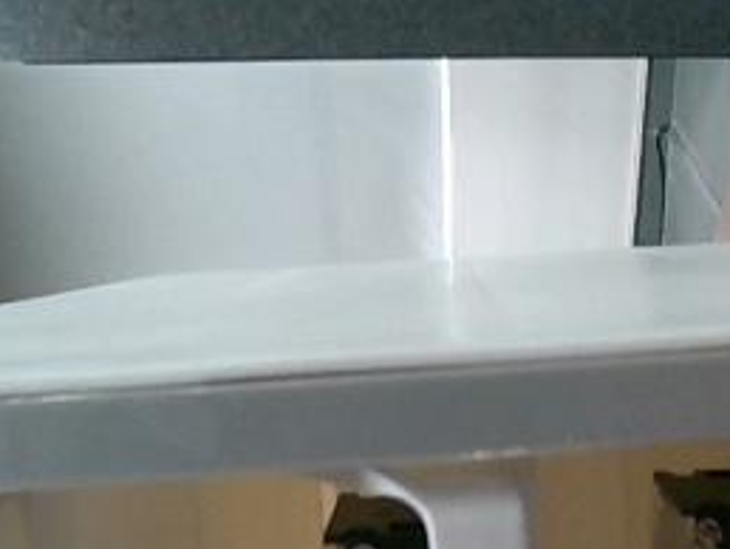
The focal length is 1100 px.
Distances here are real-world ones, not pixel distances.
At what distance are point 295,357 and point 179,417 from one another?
1.5cm

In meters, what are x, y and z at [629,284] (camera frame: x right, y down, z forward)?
(0.056, 0.002, 0.228)

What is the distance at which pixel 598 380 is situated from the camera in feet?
0.405

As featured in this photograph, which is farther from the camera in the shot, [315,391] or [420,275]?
[420,275]

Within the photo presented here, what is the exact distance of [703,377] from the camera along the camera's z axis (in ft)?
0.403

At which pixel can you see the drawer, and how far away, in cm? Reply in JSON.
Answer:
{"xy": [490, 357], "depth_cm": 12.5}

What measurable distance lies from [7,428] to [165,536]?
79 mm

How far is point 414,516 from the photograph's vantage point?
7.65 inches

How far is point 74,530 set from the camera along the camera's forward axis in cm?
16.5

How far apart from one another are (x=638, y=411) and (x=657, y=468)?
12.4 cm

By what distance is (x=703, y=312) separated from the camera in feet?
0.494

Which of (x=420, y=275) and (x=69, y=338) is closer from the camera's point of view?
(x=69, y=338)

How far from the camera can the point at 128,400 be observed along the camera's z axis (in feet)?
0.424

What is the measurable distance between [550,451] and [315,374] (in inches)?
1.12

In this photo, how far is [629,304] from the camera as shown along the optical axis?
173 millimetres

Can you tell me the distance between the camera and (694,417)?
0.407 ft

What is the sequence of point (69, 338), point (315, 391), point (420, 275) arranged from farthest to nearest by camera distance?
1. point (420, 275)
2. point (69, 338)
3. point (315, 391)

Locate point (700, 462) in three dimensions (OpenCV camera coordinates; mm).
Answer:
(74, 42, 233)
